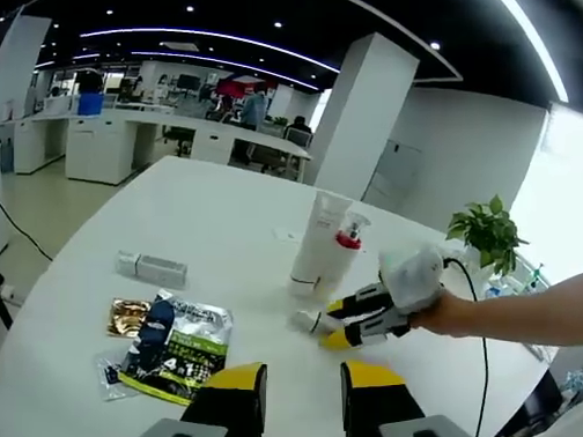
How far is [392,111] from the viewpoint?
8.482 ft

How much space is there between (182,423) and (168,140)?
3667 mm

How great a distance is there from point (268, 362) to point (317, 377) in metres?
0.07

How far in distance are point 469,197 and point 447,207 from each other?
315 mm

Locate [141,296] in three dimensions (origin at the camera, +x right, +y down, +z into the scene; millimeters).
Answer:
(-215, 103, 288)

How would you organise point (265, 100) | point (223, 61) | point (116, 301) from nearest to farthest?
point (116, 301) → point (265, 100) → point (223, 61)

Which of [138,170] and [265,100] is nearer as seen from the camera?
[138,170]

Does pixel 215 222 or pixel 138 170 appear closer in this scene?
pixel 215 222

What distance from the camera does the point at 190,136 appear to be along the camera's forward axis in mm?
2934

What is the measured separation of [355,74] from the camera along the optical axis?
2.42m

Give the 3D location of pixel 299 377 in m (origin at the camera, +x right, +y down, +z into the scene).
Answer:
(0.008, 0.196, 0.257)

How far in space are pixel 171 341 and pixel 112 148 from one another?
103.54 inches

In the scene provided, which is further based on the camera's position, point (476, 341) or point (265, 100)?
point (265, 100)

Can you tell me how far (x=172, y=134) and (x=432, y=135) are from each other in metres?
3.45

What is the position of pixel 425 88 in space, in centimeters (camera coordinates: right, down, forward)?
(199.5, -209.2, 297.9)

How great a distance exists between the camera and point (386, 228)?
1004 millimetres

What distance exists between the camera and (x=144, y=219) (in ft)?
1.53

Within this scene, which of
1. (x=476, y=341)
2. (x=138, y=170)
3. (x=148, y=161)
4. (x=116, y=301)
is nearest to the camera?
(x=116, y=301)

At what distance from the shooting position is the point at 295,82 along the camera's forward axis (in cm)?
532.9

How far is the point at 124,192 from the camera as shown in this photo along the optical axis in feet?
1.78

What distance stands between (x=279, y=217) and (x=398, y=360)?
49.1cm

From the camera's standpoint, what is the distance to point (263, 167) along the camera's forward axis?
3.62 metres

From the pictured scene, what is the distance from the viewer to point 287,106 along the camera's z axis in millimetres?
5545
